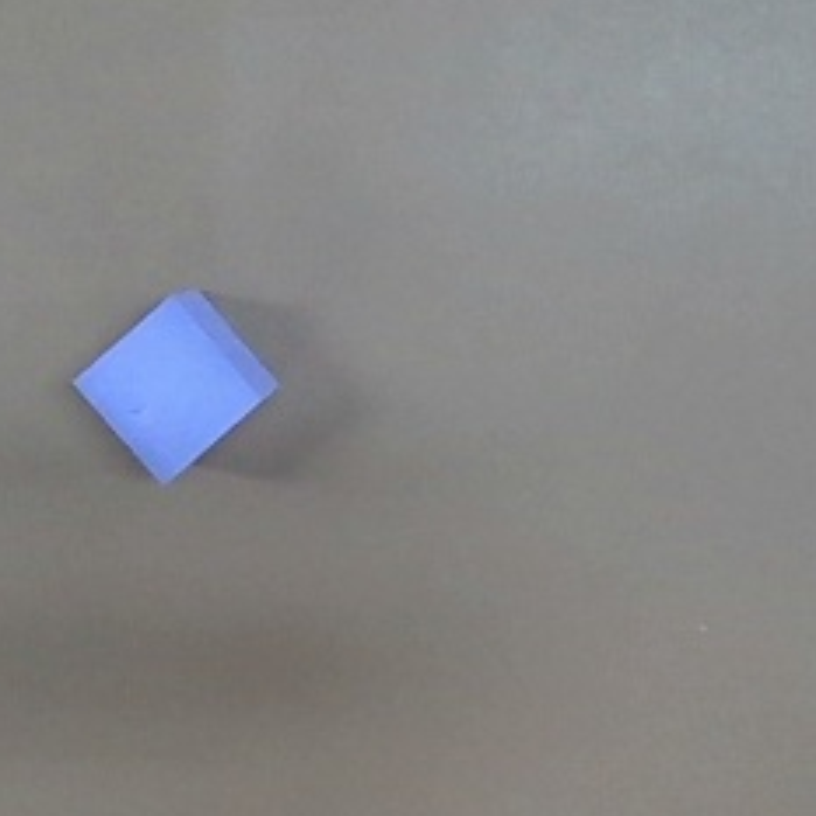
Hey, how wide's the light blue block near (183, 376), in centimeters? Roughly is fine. 7
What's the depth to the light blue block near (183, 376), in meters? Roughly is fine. 0.59
